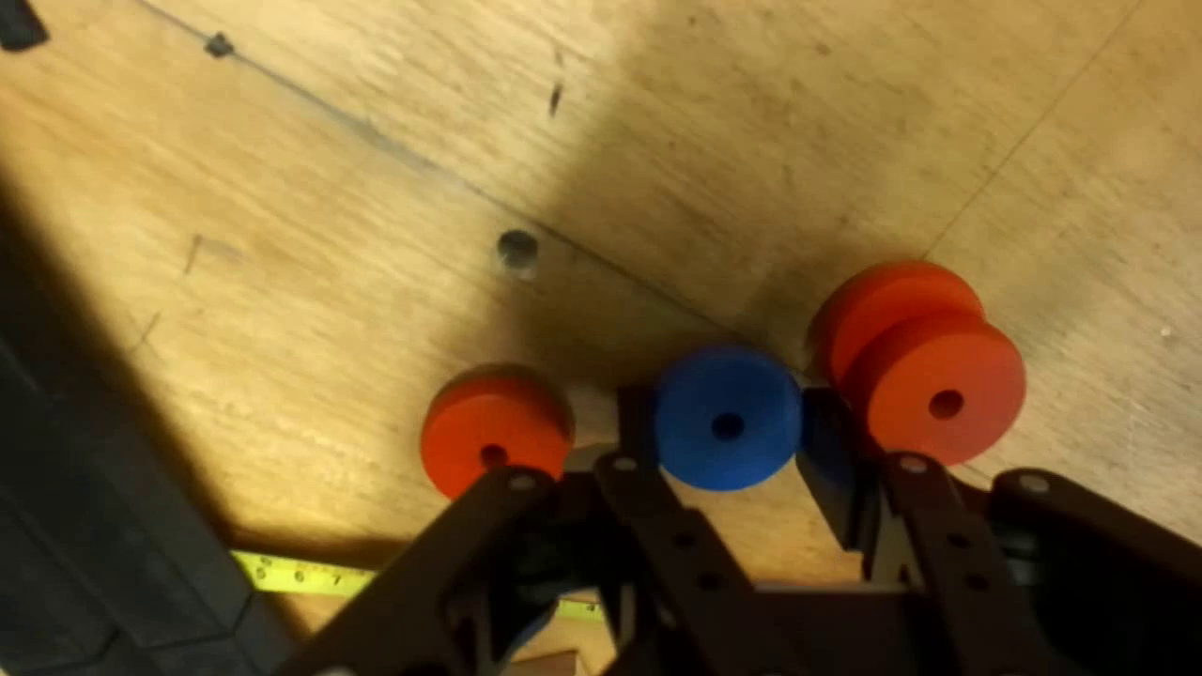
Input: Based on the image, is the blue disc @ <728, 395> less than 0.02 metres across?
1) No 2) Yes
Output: 1
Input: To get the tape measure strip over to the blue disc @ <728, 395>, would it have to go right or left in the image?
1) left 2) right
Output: 2
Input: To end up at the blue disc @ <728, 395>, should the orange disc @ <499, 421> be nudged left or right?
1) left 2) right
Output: 2
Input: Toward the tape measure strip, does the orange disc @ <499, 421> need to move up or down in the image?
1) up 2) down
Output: 2
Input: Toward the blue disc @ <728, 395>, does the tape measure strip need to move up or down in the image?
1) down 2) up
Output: 2
